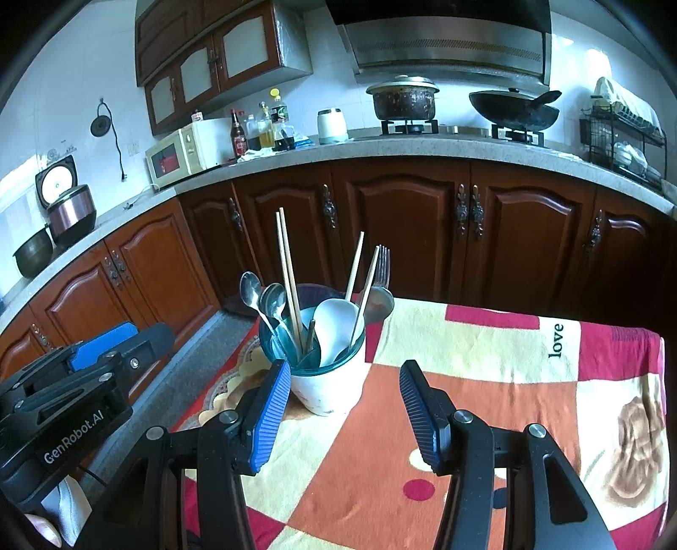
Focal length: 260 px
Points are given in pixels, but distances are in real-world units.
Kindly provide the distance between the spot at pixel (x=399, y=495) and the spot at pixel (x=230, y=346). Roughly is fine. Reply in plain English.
My estimate is 1.19 meters.
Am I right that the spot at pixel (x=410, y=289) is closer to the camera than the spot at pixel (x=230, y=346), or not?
Yes
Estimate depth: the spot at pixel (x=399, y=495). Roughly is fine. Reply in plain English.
I'd say 0.23 meters.
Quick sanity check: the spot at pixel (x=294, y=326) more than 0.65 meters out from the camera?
No
